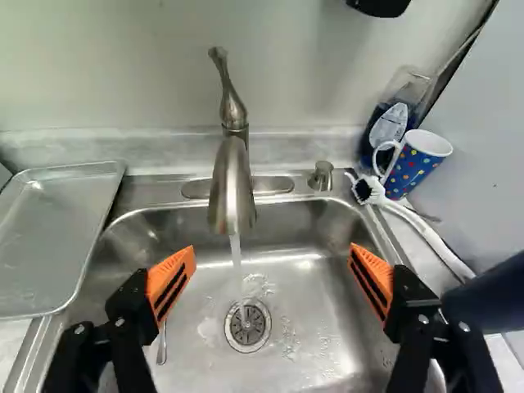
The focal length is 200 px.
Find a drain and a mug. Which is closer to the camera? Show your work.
Drain: at (246, 339), depth ~ 46.1 cm
Mug: at (421, 151), depth ~ 36.3 cm
Comparison: 36.3 < 46.1
Closer: mug
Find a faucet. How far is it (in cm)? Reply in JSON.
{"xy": [232, 213], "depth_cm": 19.6}
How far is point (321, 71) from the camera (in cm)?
39.3
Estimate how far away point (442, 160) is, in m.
0.37
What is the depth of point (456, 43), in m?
0.37
